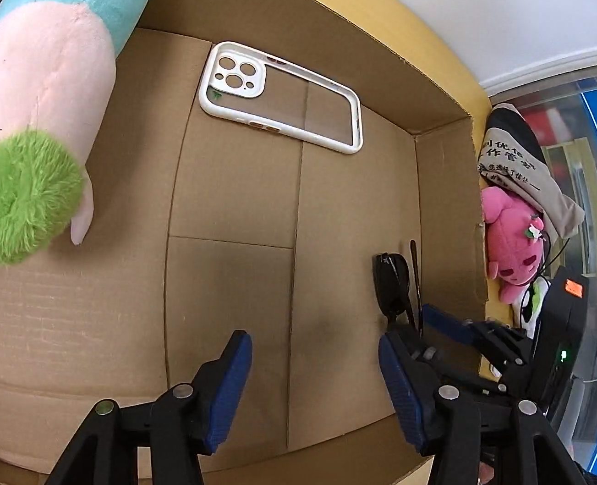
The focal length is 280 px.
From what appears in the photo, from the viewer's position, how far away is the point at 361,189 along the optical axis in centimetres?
25.0

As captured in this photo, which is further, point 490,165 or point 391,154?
point 490,165

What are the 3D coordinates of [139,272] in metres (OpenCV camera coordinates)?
(-0.093, 0.016, 0.145)

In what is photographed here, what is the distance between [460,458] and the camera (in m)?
0.043

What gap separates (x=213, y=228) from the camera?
174mm

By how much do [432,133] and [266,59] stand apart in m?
0.210

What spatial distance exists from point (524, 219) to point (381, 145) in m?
0.316

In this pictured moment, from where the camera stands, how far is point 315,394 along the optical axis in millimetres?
200

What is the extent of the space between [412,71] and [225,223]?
0.685 feet

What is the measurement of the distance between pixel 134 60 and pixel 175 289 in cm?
16.8

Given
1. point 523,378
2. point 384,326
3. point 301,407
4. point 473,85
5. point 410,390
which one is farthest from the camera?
point 473,85

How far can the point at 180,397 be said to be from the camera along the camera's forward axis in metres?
0.072

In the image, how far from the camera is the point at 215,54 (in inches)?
6.92

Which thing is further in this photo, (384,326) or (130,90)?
(384,326)

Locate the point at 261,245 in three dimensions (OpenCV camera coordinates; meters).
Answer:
(-0.025, 0.002, 0.191)

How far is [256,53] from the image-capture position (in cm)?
19.4

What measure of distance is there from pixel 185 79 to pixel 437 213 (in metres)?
0.275

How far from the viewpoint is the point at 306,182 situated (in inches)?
8.54

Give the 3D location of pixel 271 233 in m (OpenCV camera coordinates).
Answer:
(-0.019, -0.007, 0.196)

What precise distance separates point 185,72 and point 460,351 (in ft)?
1.150

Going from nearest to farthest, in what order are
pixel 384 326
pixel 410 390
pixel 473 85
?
pixel 410 390 < pixel 384 326 < pixel 473 85

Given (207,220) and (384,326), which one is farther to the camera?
(384,326)

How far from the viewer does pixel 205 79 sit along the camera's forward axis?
0.562 feet
